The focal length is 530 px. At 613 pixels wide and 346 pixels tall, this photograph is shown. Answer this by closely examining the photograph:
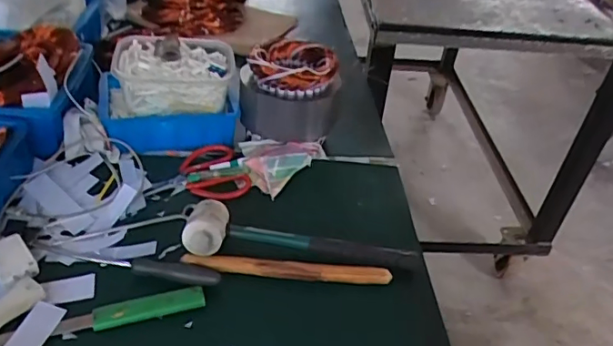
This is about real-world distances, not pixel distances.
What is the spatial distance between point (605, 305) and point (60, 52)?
1.552m

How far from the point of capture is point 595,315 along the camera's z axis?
1496 mm

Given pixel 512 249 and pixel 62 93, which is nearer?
pixel 62 93

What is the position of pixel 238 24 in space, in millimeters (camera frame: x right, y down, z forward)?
(-131, -287, 1019)

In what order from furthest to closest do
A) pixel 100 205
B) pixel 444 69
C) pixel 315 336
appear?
pixel 444 69 → pixel 100 205 → pixel 315 336

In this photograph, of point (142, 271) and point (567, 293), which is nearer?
point (142, 271)

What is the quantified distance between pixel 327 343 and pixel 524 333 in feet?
3.615

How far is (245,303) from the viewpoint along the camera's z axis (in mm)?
591

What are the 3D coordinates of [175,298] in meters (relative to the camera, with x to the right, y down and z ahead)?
(-0.141, 0.135, 0.571)

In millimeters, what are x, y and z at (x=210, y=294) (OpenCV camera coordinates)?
(-106, 134, 583)

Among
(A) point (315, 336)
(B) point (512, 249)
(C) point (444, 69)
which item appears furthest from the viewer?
(C) point (444, 69)

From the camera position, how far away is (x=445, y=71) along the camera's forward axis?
2047 mm

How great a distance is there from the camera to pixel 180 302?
571 millimetres

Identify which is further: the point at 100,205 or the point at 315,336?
the point at 100,205

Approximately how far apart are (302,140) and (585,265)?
4.256 feet

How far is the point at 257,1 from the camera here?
1315mm

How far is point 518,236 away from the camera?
146.0cm

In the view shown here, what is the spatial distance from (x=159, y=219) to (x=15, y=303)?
7.25 inches

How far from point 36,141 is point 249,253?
1.082ft

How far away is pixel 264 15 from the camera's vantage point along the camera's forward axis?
1006 millimetres

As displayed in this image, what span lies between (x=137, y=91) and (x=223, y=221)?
23.1 cm

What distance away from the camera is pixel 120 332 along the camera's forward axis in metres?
0.539

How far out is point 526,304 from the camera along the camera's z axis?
1.534m
